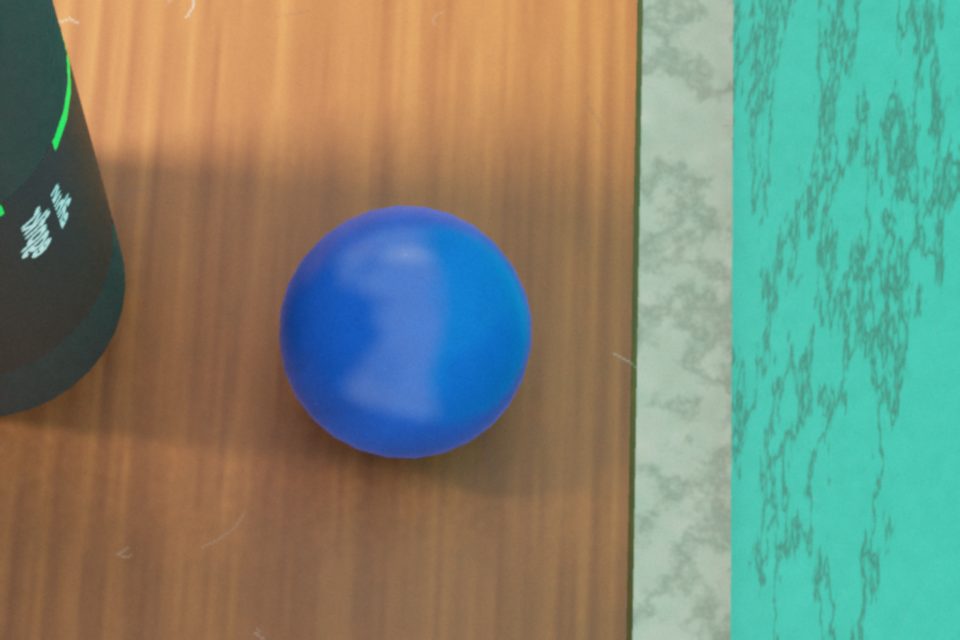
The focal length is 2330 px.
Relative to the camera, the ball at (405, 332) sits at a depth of 58.2cm.
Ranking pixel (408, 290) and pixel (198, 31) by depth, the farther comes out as pixel (198, 31).
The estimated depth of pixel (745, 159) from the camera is 144.1cm.
